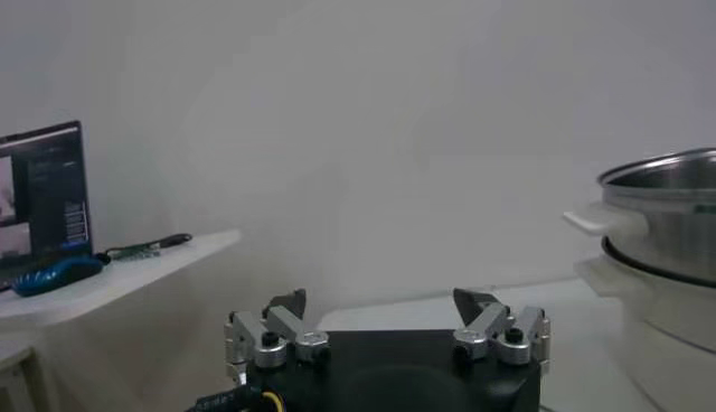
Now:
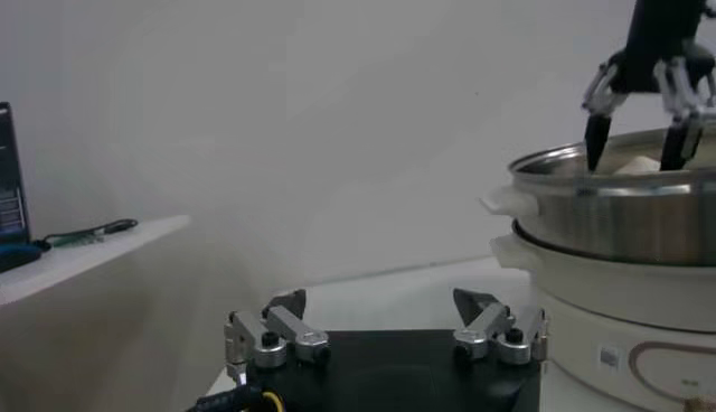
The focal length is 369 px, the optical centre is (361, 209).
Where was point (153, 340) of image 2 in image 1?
[201, 356]
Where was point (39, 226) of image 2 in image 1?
[101, 240]
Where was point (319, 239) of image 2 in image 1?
[371, 257]
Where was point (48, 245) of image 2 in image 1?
[108, 258]
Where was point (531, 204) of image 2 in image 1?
[639, 222]
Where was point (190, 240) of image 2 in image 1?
[240, 255]
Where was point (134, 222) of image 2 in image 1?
[189, 236]
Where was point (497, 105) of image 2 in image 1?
[567, 114]
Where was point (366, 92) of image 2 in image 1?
[422, 103]
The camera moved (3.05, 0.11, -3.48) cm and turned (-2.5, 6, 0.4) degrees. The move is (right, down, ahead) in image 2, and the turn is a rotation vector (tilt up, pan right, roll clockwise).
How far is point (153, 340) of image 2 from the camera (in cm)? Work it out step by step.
In image 1: (201, 356)
Lens distortion: small
Without the rotation = (201, 356) rotated by (2.5, -6, -0.4) degrees = (157, 346)
Disparity in y = 346 − 340 = 6 px, too small to triangulate
Depth by eye ≈ 86.4 cm
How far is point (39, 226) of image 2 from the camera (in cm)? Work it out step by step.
In image 1: (101, 240)
Lens distortion: small
Without the rotation = (101, 240) rotated by (2.5, -6, -0.4) degrees = (39, 228)
Disparity in y = 228 − 226 = 2 px, too small to triangulate
Depth by eye ≈ 81.6 cm
